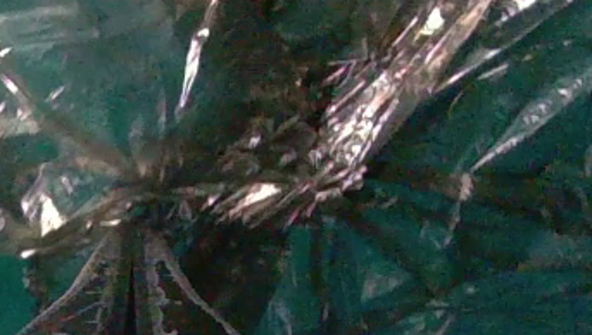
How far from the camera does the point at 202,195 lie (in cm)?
13.8

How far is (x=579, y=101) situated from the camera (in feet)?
0.520

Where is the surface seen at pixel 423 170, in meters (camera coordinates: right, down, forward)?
(0.025, 0.000, 0.157)

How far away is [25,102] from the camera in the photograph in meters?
0.128

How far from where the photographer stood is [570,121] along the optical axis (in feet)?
0.520

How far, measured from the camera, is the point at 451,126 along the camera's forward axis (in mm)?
156

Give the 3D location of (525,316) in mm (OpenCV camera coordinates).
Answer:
(45, 30, 162)

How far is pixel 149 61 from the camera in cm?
13.1

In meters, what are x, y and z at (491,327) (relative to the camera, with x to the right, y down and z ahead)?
(0.038, 0.032, 0.162)

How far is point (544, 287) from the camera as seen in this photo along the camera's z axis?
16.2 cm

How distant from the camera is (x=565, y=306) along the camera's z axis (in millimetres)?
162

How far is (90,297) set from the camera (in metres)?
0.101
